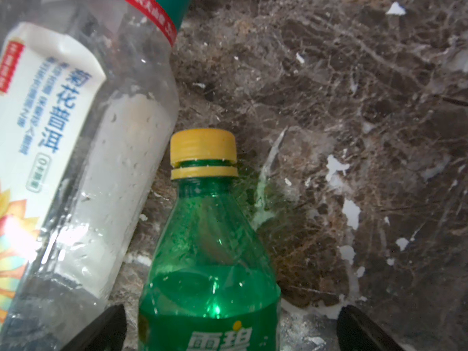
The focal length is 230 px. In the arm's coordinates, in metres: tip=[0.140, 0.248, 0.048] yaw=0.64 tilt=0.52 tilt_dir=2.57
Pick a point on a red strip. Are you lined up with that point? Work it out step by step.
Red strip: pixel (143, 4)
Going straight down, the gripper lands at: (227, 319)
Gap right in the picture ≈ -0.032 m
Gap up in the picture ≈ 0.120 m
Picture right, in the arm's axes = (cos(yaw), sin(yaw)) = (cos(0.64), sin(0.64)) = (0.802, 0.597)
Picture up, in the arm's axes = (-sin(yaw), cos(yaw)) = (-0.597, 0.802)
Move = gap right × picture right + gap up × picture up = -0.032 × (0.802, 0.597) + 0.120 × (-0.597, 0.802) = (-0.097, 0.077) m
Target = tip + move = (0.140, 0.248) + (-0.097, 0.077) = (0.043, 0.325) m
Length of the move = √((-0.097)² + 0.077²) = 0.124 m
Lined up (within 0.02 m)? 0.124 ≥ 0.02, so no
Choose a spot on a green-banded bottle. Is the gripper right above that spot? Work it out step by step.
Green-banded bottle: pixel (209, 314)
Going straight down, the gripper lands at: (227, 319)
Gap right in the picture ≈ -0.003 m
Gap up in the picture ≈ 0.011 m
Picture right, in the arm's axes = (cos(yaw), sin(yaw)) = (cos(0.64), sin(0.64)) = (0.802, 0.597)
Picture up, in the arm's axes = (-sin(yaw), cos(yaw)) = (-0.597, 0.802)
Move = gap right × picture right + gap up × picture up = -0.003 × (0.802, 0.597) + 0.011 × (-0.597, 0.802) = (-0.009, 0.007) m
Target = tip + move = (0.140, 0.248) + (-0.009, 0.007) = (0.131, 0.255) m
Length of the move = √((-0.009)² + 0.007²) = 0.011 m
Lined up (within 0.02 m)? 0.011 < 0.02, so yes
